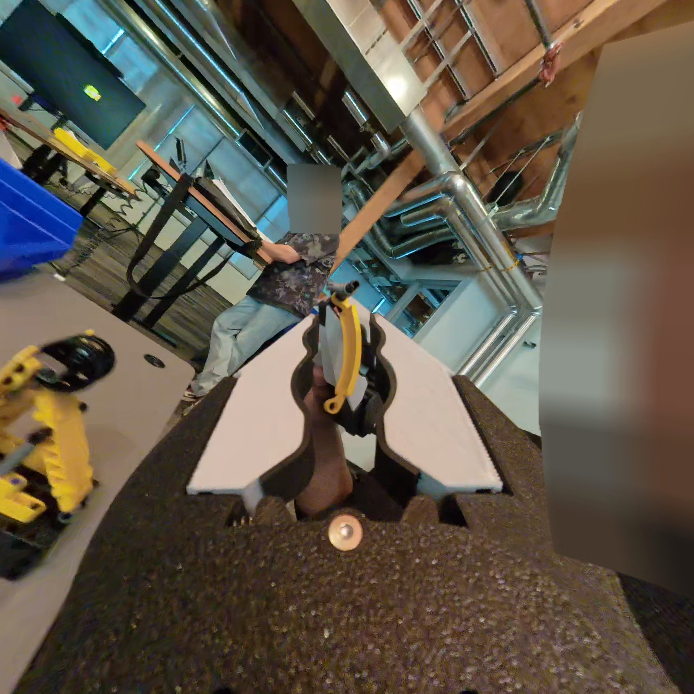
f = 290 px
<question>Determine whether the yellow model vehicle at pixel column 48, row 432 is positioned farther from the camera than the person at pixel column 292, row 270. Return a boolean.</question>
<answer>false</answer>
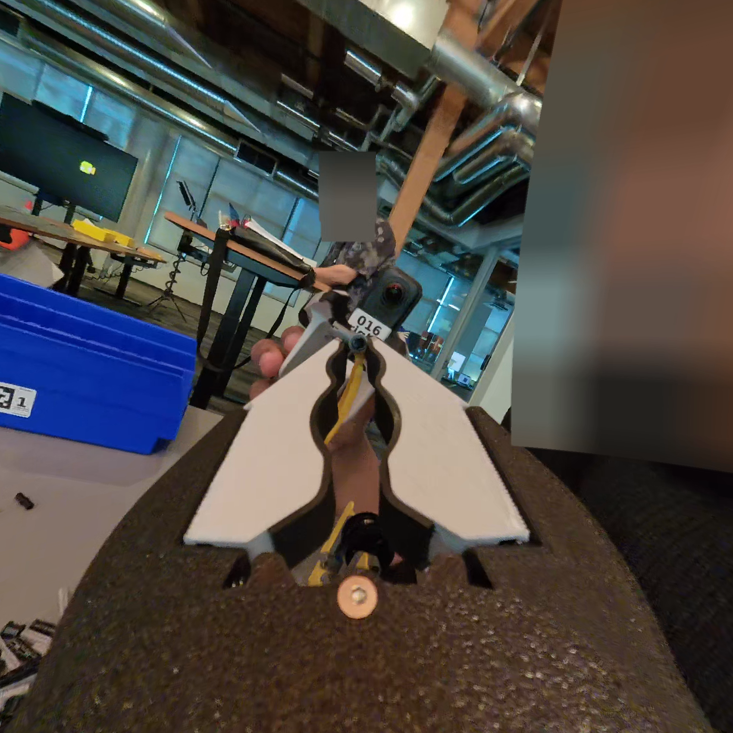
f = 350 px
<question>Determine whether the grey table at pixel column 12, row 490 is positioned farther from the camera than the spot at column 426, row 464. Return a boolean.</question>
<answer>true</answer>
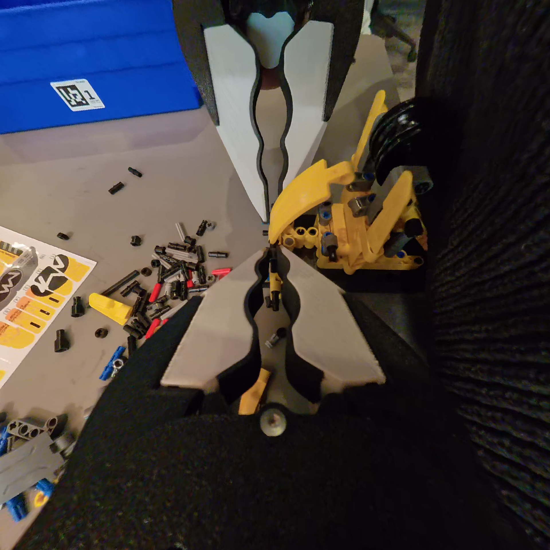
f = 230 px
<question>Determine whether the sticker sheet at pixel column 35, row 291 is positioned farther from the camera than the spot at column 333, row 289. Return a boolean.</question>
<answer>true</answer>
